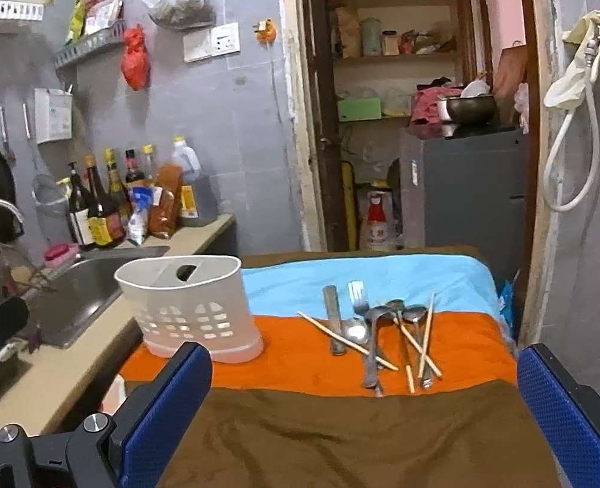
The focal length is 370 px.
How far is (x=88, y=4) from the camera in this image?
2.876 feet

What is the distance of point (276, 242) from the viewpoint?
110.6 centimetres

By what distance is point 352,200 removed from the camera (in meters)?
2.065

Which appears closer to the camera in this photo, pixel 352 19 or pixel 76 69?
pixel 76 69

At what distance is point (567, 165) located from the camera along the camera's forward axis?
81.8cm

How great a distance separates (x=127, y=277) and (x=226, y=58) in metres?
0.707

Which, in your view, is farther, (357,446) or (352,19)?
(352,19)

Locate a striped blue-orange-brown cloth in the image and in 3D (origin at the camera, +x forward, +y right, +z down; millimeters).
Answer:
(352, 447), at (306, 43, 193)

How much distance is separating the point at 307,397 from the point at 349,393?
0.047 metres

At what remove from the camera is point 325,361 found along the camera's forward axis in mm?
444

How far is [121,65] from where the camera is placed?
2.973 ft

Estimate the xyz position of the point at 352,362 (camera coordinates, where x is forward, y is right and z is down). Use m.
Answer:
(0.435, 0.063, 0.147)

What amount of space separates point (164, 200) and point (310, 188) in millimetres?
416

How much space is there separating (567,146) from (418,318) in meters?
0.762

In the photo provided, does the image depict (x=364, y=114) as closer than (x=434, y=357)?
No

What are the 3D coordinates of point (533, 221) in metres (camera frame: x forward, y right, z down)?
(1.001, 0.743, -0.073)

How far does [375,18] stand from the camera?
1.937m

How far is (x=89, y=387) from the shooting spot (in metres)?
0.461
